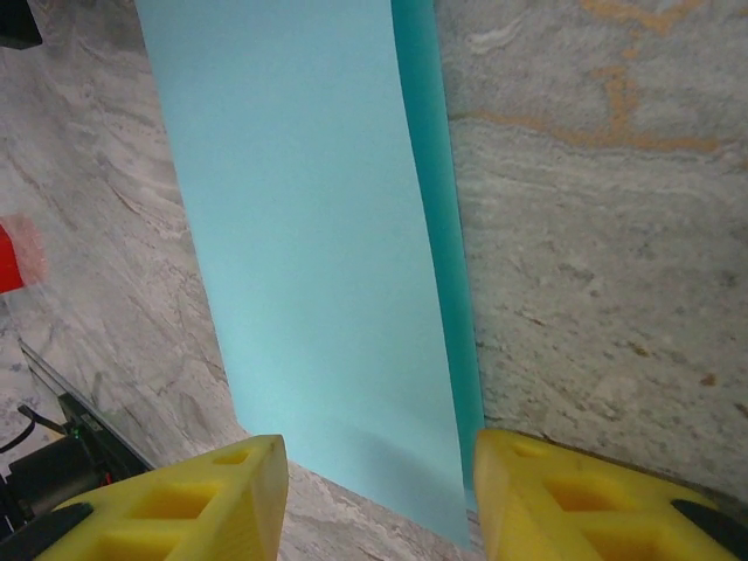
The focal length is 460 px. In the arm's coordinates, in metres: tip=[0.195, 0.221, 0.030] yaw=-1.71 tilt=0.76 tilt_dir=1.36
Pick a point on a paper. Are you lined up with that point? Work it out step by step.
Paper: pixel (282, 94)
Where the gripper would land if it went straight down: (423, 419)
Offset right in the picture ≈ -0.040 m
Offset up in the picture ≈ 0.068 m
Picture right, in the arm's axes = (cos(yaw), sin(yaw)) = (cos(-1.71), sin(-1.71)) = (-0.139, -0.990)
Picture up, in the arm's axes = (-sin(yaw), cos(yaw)) = (0.990, -0.139)
Move = offset right × picture right + offset up × picture up = -0.040 × (-0.139, -0.990) + 0.068 × (0.990, -0.139) = (0.073, 0.030) m
Goal = tip + move = (0.195, 0.221) + (0.073, 0.030) = (0.268, 0.251) m
Distance to move = √(0.073² + 0.030²) = 0.079 m
Lined up (within 0.02 m)? 0.079 ≥ 0.02, so no
